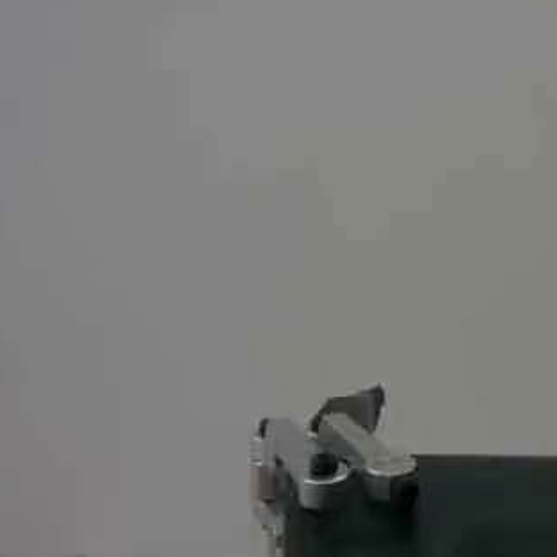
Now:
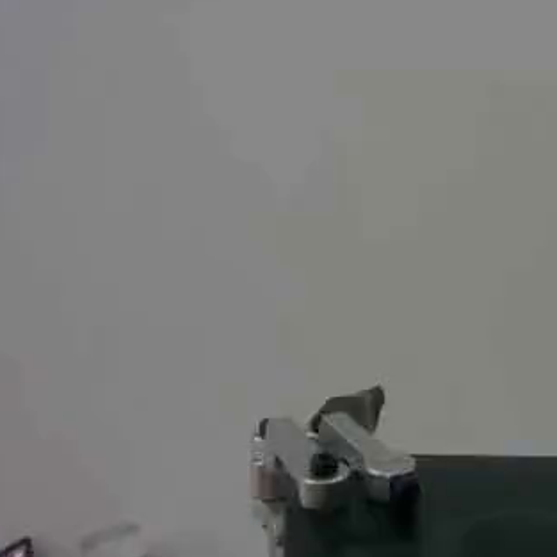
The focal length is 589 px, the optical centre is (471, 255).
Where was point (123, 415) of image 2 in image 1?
[75, 441]
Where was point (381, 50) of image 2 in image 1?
[351, 65]
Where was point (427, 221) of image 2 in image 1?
[397, 239]
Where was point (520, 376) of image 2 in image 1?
[490, 397]
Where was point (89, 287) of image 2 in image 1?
[41, 306]
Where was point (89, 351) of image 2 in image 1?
[39, 373]
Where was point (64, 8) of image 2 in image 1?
[19, 15]
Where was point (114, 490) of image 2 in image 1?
[63, 521]
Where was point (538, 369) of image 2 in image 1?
[509, 390]
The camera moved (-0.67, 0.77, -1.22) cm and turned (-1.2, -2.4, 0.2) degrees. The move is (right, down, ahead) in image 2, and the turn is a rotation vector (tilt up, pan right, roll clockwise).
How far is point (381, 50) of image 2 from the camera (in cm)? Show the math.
Same point in image 1: (351, 65)
Lens distortion: small
With the camera's turn undone = (351, 65) rotated by (1.2, 2.4, -0.2) degrees = (375, 53)
Parallax in x = 375 - 381 = -6 px, too small to triangulate
Depth ≈ 75.8 cm
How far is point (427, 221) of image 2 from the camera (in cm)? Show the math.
Same point in image 1: (397, 239)
Lens distortion: small
With the camera's turn undone = (397, 239) rotated by (1.2, 2.4, -0.2) degrees = (422, 227)
Parallax in y = 227 - 221 = 6 px, too small to triangulate
Depth ≈ 73.8 cm
